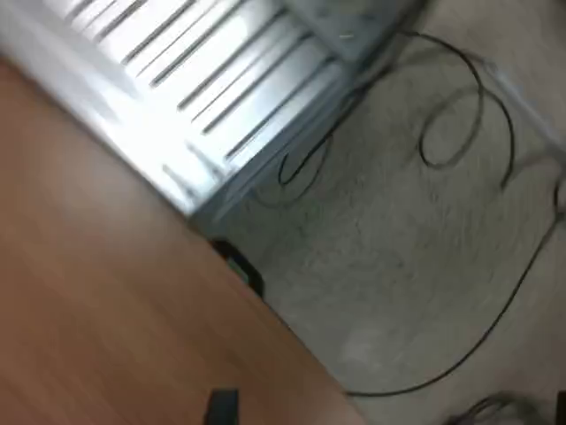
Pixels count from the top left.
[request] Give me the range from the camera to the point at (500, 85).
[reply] 140.0 cm.
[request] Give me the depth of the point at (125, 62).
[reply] 45.8 cm.
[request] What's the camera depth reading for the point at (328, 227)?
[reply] 130.6 cm.
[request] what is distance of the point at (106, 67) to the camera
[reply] 45.5 cm.
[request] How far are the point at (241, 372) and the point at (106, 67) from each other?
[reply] 29.9 cm.
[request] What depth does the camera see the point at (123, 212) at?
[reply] 50.7 cm.
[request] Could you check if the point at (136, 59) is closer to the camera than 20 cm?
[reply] No.
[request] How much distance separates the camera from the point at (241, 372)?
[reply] 51.6 cm.
